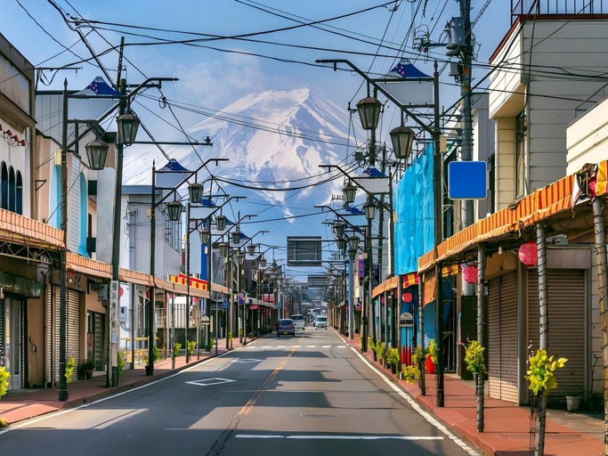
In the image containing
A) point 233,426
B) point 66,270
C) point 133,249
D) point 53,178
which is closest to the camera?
point 233,426

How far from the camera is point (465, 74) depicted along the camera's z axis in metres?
24.3

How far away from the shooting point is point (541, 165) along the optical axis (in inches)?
979

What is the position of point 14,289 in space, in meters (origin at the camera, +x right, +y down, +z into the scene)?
(-8.35, 1.79, 27.70)

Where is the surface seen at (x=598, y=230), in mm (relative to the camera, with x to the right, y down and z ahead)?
(3394, 26, 11151)

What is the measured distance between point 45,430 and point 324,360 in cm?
3228

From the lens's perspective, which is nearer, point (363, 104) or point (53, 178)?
point (363, 104)

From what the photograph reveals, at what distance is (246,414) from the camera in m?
21.2

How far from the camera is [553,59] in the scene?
987 inches

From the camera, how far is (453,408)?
884 inches

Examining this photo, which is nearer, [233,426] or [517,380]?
[233,426]

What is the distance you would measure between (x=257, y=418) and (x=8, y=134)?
45.4 ft

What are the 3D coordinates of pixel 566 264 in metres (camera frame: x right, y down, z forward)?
(6.06, 0.83, 22.34)

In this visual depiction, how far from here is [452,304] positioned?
3862cm

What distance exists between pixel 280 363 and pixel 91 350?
421 inches

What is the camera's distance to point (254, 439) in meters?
16.5

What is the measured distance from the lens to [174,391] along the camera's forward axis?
96.4 feet

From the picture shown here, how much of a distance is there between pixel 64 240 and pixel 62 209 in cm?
86

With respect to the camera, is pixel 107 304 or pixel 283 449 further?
pixel 107 304

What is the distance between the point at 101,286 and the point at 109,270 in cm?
542

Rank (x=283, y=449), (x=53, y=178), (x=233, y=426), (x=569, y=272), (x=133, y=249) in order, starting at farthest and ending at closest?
1. (x=133, y=249)
2. (x=53, y=178)
3. (x=569, y=272)
4. (x=233, y=426)
5. (x=283, y=449)

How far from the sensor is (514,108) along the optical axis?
26.6 m

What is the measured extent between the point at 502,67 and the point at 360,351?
34.1m
